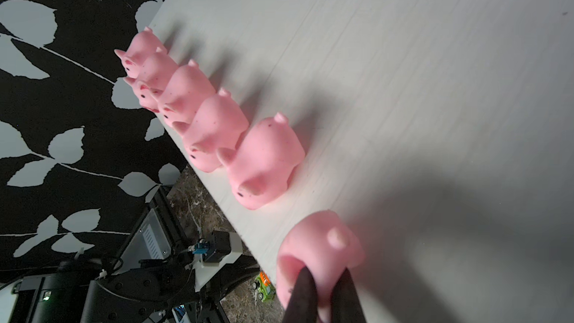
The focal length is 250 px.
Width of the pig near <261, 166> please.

Approx. 3.9 cm.

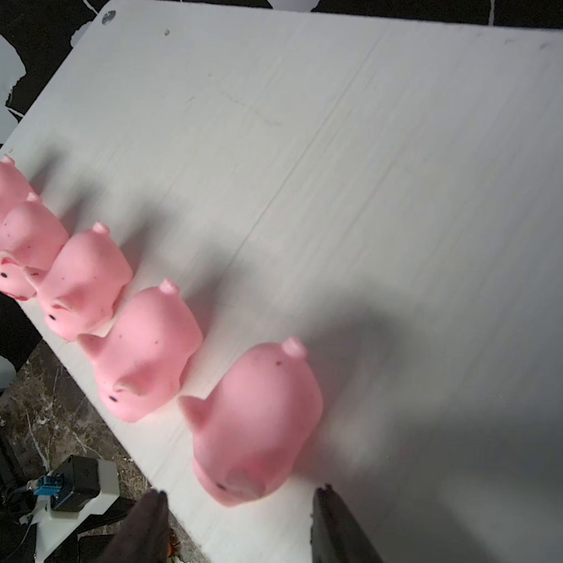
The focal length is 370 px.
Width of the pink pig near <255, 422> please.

Approx. 3.8 cm.

